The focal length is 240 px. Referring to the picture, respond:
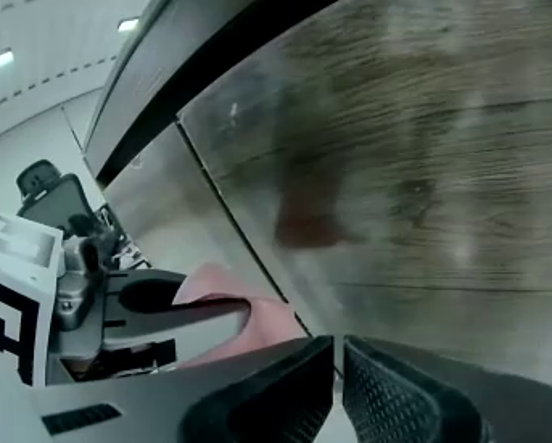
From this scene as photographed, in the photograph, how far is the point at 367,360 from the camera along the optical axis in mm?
79

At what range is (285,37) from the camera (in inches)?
4.88

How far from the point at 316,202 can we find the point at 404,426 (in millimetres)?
149

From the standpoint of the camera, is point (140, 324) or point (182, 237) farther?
point (182, 237)

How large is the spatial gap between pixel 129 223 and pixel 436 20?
0.538 metres

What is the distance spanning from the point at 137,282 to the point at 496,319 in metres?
0.291

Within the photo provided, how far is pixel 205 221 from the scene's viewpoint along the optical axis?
0.966 feet

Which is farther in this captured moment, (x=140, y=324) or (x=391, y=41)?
(x=140, y=324)

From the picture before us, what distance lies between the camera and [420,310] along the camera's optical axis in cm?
18.2

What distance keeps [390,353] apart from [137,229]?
0.492 m

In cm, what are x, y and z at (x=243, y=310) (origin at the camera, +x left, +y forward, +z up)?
(2.6, 18.4, -6.7)

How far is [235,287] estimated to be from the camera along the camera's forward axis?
7.48 inches

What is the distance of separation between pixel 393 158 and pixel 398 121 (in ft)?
0.074

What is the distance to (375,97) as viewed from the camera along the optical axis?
0.375 feet

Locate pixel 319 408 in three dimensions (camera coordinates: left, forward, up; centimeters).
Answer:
(-1.5, 8.8, -8.0)

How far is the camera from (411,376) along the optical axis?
5.9 cm

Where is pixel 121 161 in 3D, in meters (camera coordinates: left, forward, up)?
(0.235, 0.351, 0.087)

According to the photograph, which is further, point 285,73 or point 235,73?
point 235,73

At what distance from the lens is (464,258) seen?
13.2 cm

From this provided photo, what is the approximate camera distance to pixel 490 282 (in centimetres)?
12.8

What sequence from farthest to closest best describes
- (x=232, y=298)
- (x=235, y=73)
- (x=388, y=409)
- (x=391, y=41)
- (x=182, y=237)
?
(x=182, y=237) > (x=232, y=298) > (x=235, y=73) > (x=391, y=41) > (x=388, y=409)

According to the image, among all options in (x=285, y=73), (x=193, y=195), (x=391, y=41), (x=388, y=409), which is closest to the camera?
(x=388, y=409)

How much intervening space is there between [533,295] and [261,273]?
0.270m
